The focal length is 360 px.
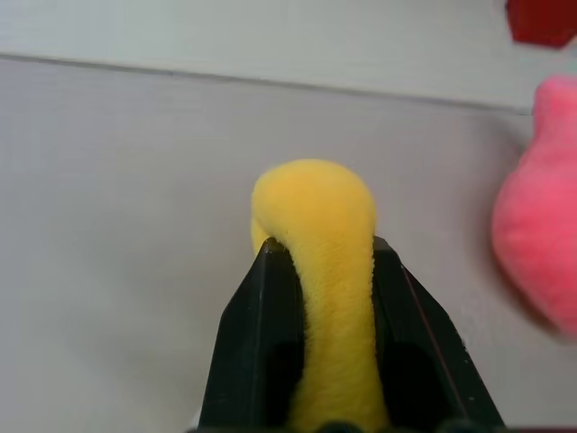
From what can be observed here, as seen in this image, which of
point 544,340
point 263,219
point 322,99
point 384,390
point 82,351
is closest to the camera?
point 384,390

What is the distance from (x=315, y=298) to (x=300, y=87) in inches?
4.93

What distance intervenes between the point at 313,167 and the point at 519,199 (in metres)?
0.089

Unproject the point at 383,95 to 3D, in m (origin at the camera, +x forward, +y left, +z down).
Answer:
(0.171, -0.046, -0.059)

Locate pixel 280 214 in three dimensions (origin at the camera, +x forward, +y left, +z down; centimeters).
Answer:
(7.7, 0.1, -0.1)

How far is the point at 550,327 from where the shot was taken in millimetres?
136

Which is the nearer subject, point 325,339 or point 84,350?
point 325,339

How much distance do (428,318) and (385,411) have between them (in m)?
0.017

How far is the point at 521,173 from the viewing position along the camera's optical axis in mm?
132

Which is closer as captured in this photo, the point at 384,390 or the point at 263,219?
the point at 384,390

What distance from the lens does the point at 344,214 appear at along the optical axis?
0.241ft

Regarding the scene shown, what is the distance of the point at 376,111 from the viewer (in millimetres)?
166

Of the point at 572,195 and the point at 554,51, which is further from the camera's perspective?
the point at 554,51

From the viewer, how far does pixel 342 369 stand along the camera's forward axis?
0.060 metres

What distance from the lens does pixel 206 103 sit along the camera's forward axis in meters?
0.154

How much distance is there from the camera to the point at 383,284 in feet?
0.217

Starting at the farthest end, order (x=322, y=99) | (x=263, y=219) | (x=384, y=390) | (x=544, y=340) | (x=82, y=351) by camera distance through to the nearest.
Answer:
(x=322, y=99)
(x=544, y=340)
(x=82, y=351)
(x=263, y=219)
(x=384, y=390)

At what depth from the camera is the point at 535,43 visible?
19.5 centimetres

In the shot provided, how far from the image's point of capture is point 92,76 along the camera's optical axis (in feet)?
0.496

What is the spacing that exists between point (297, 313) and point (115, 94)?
13.4 centimetres

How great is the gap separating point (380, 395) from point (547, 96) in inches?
5.48

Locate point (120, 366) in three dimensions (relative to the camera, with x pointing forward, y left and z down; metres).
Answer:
(0.110, 0.052, 0.047)
